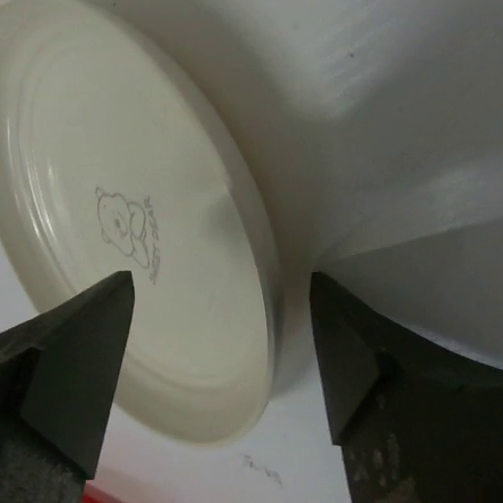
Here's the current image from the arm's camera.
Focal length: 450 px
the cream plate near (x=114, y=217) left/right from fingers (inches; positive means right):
-2.1
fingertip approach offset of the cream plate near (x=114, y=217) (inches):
2.3
